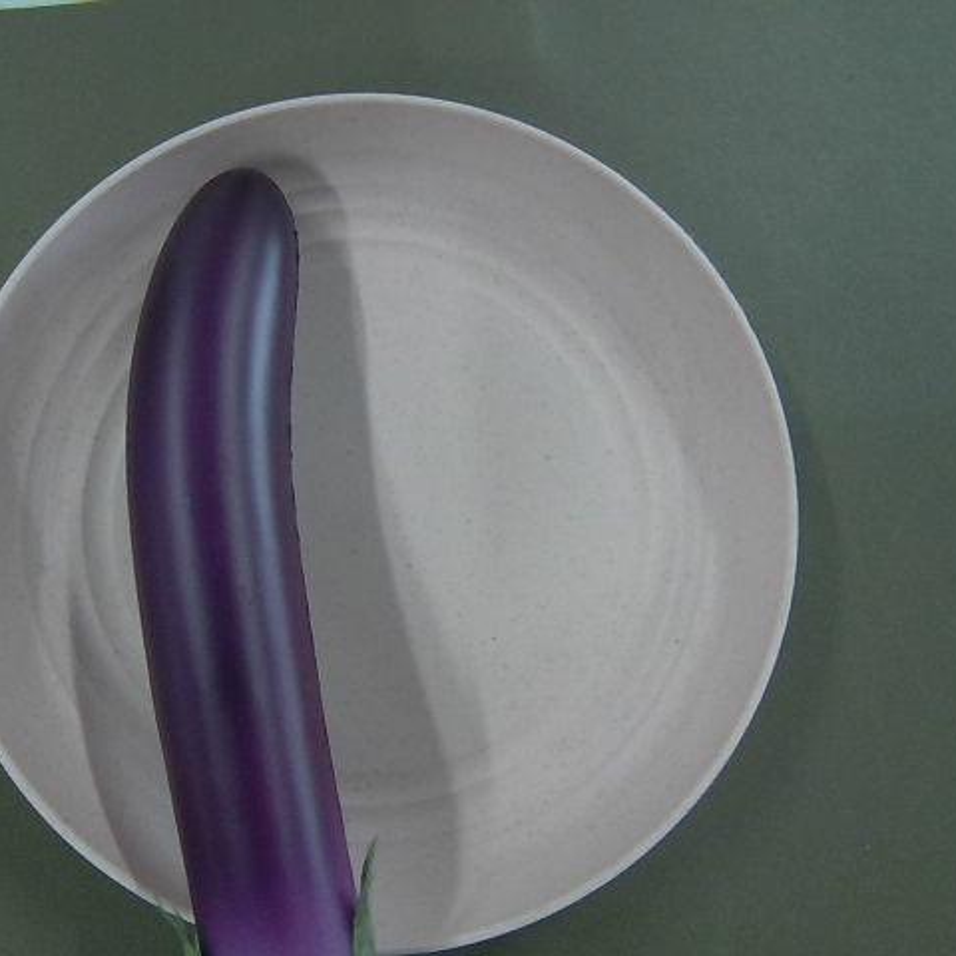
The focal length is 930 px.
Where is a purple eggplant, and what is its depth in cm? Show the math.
Pixel: (234, 682)
Edge pixels: (137, 576), (299, 561)
Size in pixels = sqrt((299 - 137)^2 + (576 - 561)^2) = 163 px
True size: about 4.0 cm
Depth = focal length * true size / size in pixels = 930 * 4.0 / 163 = 22.8 cm
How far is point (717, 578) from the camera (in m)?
0.262
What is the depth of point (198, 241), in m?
0.249
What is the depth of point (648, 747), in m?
0.253
